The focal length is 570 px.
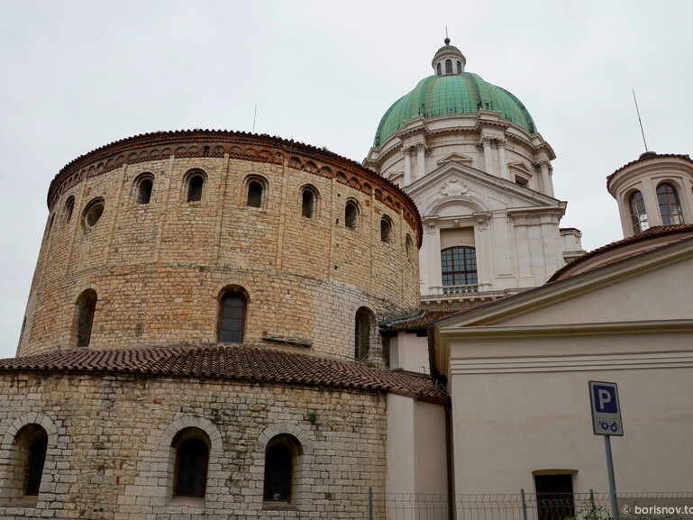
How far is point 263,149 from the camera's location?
18.4 meters

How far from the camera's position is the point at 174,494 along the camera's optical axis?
12.9 meters

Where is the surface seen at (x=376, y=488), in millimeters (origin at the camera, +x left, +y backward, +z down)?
(-713, -13670, 5451)

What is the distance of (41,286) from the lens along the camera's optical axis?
18.6 metres

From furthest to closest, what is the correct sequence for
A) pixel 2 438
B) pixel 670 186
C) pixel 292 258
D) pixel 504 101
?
1. pixel 504 101
2. pixel 670 186
3. pixel 292 258
4. pixel 2 438

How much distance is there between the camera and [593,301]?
13.4m

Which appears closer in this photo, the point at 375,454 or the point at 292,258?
the point at 375,454

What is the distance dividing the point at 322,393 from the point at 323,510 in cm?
261

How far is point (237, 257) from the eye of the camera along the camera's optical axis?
1692 cm

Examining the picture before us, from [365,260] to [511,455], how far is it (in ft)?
28.1

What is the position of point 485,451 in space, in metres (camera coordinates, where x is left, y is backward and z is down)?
(-3.02, -12.38, 4.17)

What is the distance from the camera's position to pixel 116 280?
1674cm

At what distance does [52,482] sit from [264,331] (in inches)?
245

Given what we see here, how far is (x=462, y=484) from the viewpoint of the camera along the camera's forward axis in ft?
40.1

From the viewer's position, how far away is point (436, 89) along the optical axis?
145 feet

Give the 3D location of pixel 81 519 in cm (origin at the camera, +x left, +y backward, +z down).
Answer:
(546, -1189, 535)

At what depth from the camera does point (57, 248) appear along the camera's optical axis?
61.6 feet

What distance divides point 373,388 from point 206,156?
908 cm

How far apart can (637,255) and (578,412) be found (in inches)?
155

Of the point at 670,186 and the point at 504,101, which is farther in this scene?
the point at 504,101

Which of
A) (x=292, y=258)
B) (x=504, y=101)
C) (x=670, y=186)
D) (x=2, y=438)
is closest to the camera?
(x=2, y=438)

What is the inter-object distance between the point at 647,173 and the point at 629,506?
13.4 meters
